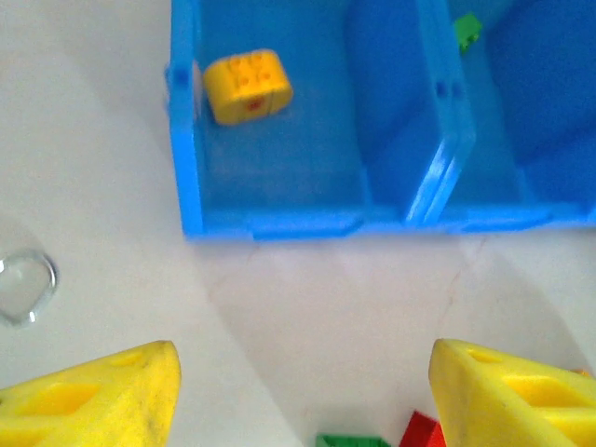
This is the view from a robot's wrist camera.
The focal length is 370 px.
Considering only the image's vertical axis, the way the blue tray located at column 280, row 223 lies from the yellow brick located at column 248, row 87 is down.
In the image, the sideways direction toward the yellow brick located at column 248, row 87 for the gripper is left.
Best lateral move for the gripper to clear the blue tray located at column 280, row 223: right.
